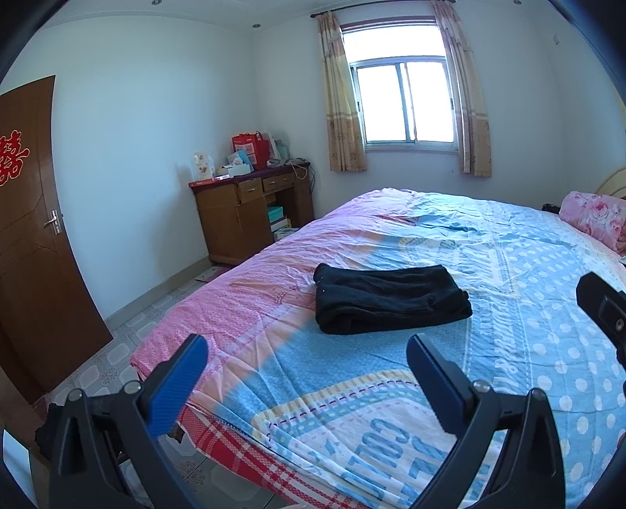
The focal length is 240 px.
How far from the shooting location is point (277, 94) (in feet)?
7.163

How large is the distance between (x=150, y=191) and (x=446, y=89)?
2.711m

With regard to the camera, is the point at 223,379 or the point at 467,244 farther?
the point at 467,244

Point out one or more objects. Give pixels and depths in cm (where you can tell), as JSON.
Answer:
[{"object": "curtained window", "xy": [405, 102]}, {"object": "wooden desk", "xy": [250, 212], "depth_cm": 178.7}, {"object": "brown door", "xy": [35, 235]}, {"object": "black pants", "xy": [387, 298], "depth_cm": 38.0}, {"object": "rolled pink floral blanket", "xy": [595, 219]}]

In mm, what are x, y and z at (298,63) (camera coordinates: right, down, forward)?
(-78, -2210, 1901)

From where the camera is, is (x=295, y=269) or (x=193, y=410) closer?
(x=193, y=410)

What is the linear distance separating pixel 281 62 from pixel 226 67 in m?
0.628

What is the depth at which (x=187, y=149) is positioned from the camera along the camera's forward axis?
171.8cm

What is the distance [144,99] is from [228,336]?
2.068 meters

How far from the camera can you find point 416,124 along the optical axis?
1.785m

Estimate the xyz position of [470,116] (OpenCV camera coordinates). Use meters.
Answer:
(1.373, -1.264, 1.343)

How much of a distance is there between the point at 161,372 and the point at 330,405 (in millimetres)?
211

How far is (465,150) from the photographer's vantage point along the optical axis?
4.929ft

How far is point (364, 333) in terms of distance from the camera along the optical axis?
0.339m

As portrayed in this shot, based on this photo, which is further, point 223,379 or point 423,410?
point 223,379

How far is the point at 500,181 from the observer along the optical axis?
1.506m

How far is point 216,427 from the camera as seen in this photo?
0.699 feet

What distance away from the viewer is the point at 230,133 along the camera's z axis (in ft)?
6.740
